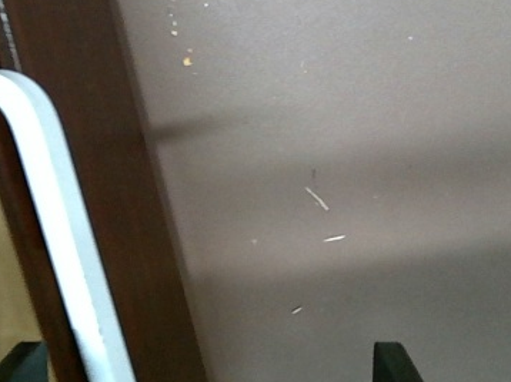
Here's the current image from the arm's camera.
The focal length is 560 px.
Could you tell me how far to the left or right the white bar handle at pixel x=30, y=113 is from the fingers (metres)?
Looks like 0.048 m to the left.
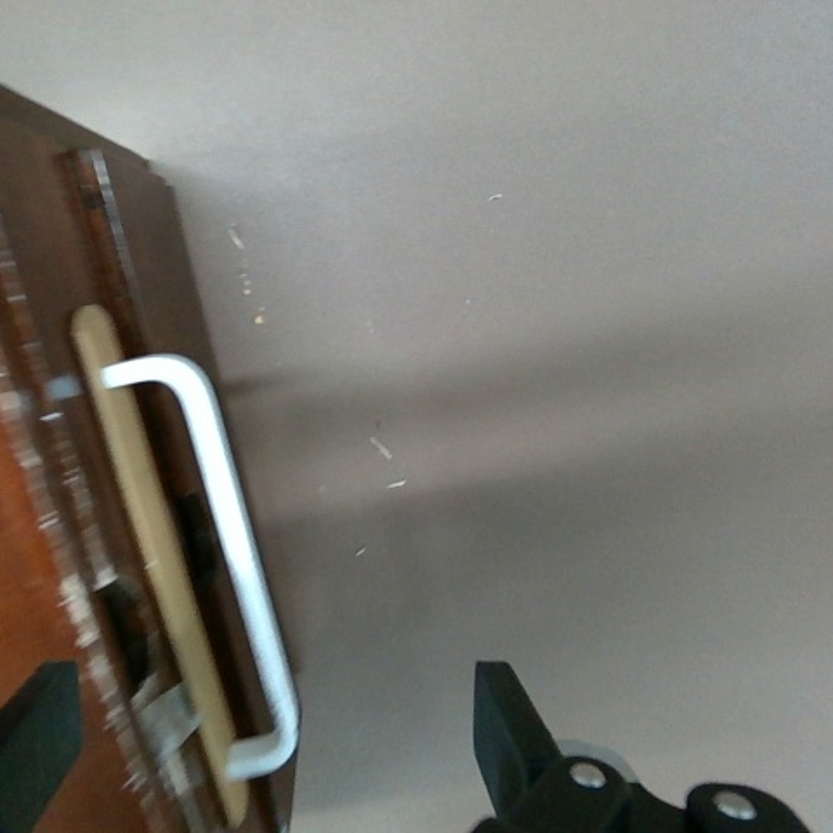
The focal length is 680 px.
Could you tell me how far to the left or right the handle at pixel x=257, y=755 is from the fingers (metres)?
Looks like 0.013 m to the left.
